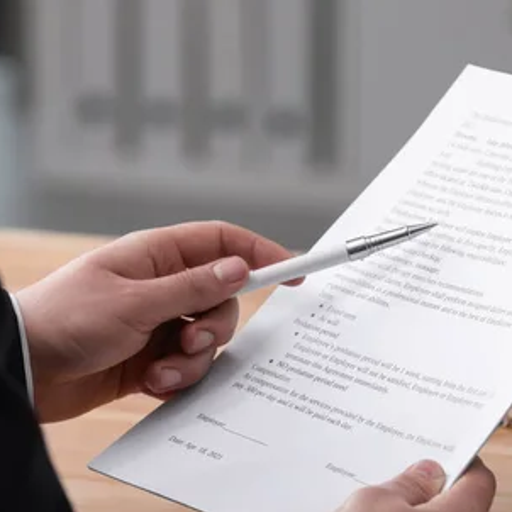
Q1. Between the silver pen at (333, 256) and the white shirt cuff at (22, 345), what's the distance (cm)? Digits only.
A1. 13.3

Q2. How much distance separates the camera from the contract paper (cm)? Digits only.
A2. 95.1

